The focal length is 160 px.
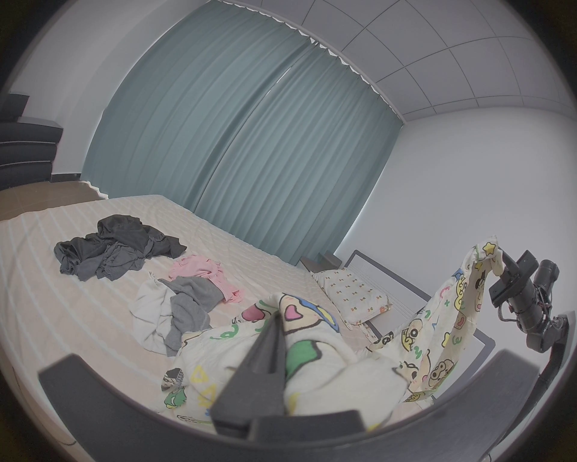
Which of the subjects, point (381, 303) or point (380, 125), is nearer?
point (381, 303)

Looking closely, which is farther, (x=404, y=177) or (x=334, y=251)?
(x=334, y=251)

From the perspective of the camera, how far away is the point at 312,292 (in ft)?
3.587

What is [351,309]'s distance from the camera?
0.955 metres

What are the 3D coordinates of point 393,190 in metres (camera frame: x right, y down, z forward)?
(1.175, -0.451, 1.499)

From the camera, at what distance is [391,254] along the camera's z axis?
1201mm

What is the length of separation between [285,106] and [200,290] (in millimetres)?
1718

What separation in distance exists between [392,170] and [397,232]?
895mm

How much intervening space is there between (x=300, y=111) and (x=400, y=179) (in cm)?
131.4

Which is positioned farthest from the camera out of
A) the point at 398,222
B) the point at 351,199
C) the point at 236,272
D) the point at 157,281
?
the point at 351,199

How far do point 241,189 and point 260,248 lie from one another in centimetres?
63.6

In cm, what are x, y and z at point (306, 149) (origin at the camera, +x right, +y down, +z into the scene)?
(18.9, -84.4, 149.6)

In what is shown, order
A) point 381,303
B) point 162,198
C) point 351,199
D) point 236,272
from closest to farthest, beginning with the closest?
point 236,272 < point 381,303 < point 162,198 < point 351,199

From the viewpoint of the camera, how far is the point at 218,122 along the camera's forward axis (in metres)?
1.210

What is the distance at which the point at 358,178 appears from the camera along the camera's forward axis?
5.698 feet

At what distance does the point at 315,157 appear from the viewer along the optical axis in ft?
5.055

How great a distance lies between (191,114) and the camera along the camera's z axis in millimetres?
1117

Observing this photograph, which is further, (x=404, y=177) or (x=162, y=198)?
(x=404, y=177)

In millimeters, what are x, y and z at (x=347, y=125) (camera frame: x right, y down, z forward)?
(690, -1217, 1528)

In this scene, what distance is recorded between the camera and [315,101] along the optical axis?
137.0 cm

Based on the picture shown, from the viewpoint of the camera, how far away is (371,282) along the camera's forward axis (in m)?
1.224

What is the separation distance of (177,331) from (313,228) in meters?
1.608

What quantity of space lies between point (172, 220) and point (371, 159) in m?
2.156
